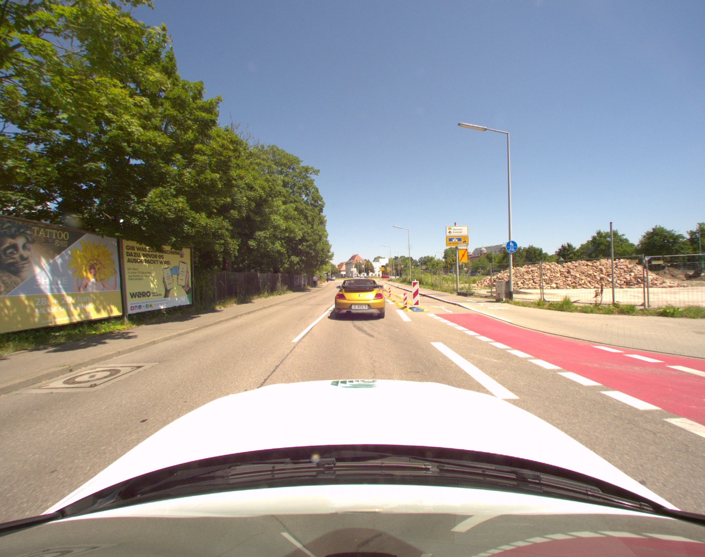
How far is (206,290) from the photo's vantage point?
14.6m

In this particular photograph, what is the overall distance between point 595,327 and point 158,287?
48.9 feet

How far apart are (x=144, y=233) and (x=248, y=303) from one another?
28.1 feet

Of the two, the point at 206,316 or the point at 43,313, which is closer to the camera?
the point at 43,313

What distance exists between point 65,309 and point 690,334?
15974mm

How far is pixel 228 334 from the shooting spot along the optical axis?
814cm

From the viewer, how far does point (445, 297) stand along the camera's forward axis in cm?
1873

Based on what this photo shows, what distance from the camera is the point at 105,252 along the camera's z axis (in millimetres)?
8963

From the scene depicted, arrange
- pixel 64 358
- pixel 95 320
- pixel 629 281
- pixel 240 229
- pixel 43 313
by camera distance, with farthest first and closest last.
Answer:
pixel 629 281 > pixel 240 229 > pixel 95 320 > pixel 43 313 > pixel 64 358

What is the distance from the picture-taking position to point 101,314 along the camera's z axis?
28.3 feet

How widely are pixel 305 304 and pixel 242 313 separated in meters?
4.79

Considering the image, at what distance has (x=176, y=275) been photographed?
40.2 ft

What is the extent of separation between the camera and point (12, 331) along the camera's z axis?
21.0 ft

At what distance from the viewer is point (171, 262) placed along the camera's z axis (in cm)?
1194

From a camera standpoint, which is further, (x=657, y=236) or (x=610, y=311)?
(x=657, y=236)

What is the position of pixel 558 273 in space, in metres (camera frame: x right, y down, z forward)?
(17.87, -0.44, 24.73)

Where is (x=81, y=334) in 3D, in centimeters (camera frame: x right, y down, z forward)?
(-732, 150, 762)

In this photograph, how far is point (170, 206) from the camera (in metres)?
8.45

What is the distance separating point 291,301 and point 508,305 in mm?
13103

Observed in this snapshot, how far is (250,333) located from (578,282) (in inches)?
1034

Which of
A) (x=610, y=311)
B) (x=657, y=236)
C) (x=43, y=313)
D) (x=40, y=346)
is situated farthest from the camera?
(x=657, y=236)

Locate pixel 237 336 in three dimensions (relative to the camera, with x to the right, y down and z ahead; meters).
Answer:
(-3.08, 1.55, 7.60)

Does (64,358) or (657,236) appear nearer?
(64,358)
